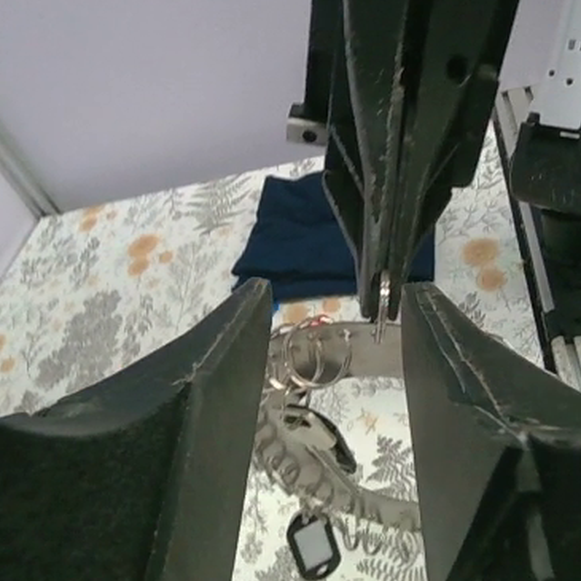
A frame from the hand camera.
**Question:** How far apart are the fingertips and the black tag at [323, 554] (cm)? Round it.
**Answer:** Roughly 38 cm

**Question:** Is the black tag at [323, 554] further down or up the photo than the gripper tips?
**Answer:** Down

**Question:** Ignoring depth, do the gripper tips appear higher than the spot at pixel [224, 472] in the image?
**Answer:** Yes

